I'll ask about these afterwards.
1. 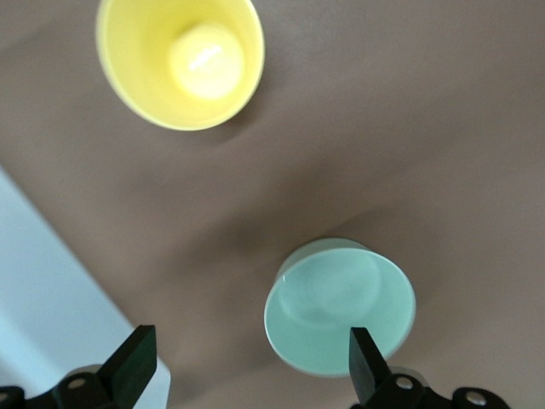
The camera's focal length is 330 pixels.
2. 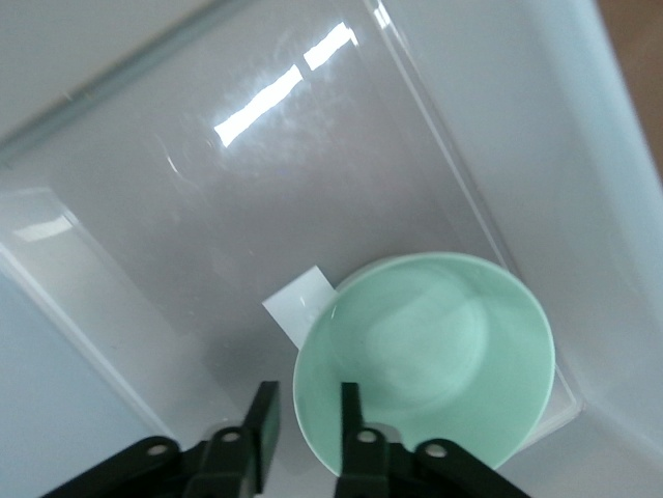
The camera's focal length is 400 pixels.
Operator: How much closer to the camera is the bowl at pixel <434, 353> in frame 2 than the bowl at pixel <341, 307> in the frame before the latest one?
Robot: 83 millimeters
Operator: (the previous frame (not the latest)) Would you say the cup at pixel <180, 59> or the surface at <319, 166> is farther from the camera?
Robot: the surface at <319, 166>
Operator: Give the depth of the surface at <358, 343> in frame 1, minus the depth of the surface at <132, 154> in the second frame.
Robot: -60 millimeters
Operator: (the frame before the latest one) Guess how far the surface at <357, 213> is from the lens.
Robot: 277 millimeters
